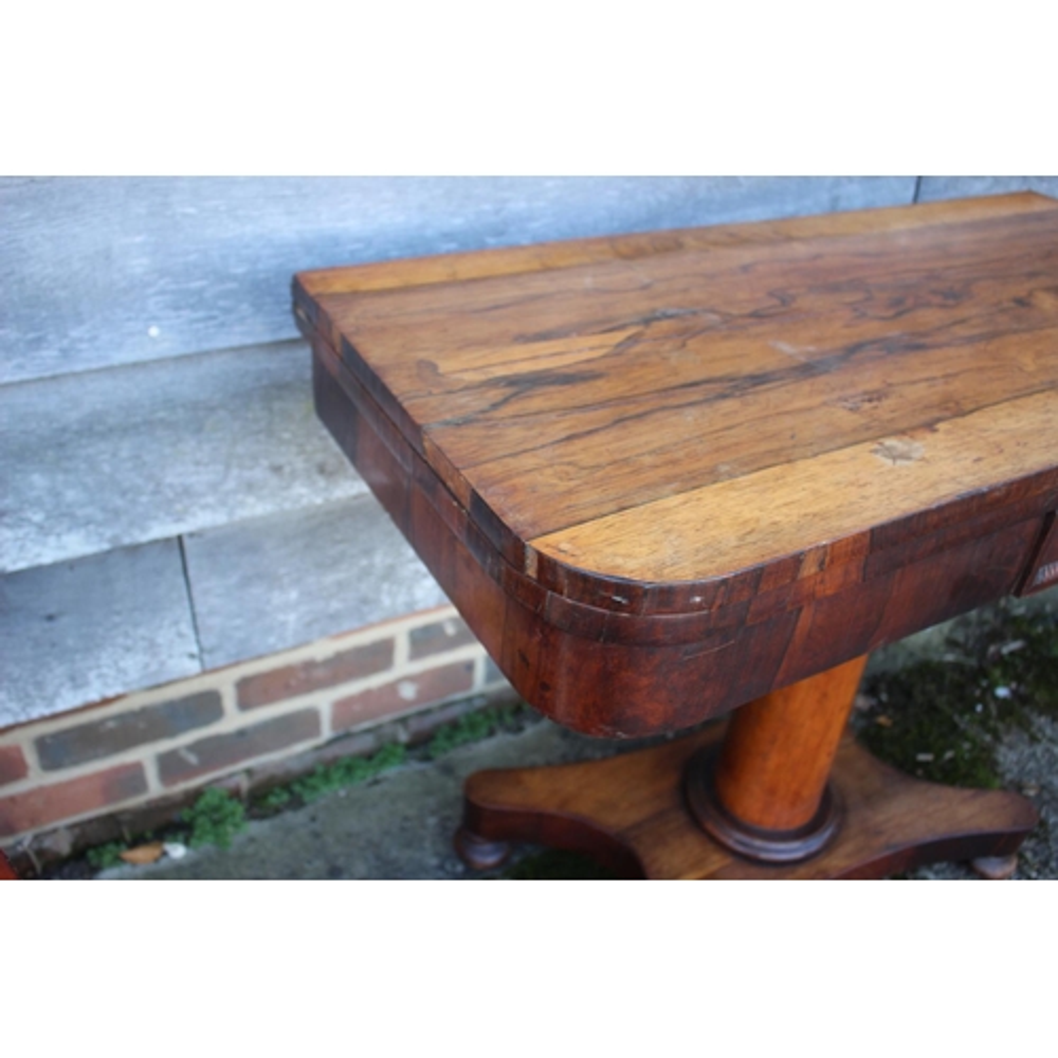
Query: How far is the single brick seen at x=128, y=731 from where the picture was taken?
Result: 1.67 m
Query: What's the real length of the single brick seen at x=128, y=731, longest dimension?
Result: 0.19 m
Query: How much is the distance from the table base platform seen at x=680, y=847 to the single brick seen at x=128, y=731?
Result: 0.57 m
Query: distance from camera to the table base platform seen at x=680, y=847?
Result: 1.66 m
